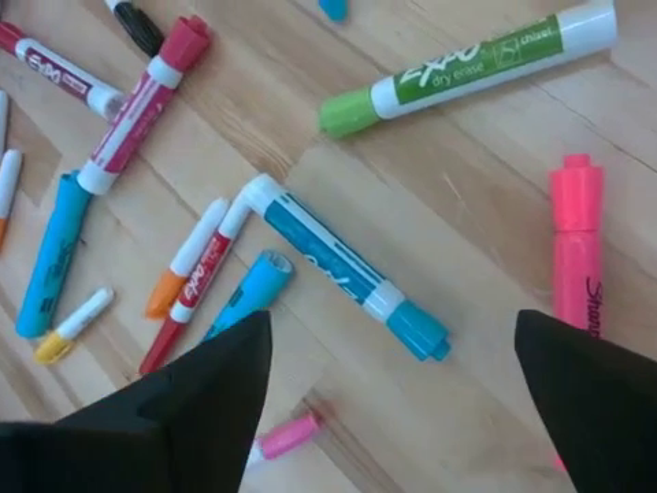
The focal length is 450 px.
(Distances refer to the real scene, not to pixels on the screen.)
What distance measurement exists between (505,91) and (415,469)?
0.574ft

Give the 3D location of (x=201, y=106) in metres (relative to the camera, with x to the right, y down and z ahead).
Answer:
(-0.070, -0.078, 0.251)

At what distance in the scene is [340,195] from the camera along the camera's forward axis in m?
0.217

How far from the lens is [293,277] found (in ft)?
0.758

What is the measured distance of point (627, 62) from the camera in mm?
161

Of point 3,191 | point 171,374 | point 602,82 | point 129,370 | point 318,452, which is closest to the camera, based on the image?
point 171,374

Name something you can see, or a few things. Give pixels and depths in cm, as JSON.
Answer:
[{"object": "green-capped marker", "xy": [474, 69], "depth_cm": 17.0}, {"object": "pink marker", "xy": [575, 247], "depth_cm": 16.1}]

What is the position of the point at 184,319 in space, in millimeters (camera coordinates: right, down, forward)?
(-82, 42, 256)

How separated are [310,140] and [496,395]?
0.147 meters

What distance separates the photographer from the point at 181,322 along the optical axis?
0.257 metres

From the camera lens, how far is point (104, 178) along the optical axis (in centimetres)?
27.0

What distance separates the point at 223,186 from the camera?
0.247 metres

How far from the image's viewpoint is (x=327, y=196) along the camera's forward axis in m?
0.219

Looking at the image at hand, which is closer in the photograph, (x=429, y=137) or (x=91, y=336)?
(x=429, y=137)

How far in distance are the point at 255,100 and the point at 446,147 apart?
0.105 meters

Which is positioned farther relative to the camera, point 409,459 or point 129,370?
point 129,370

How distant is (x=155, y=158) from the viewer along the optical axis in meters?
0.268
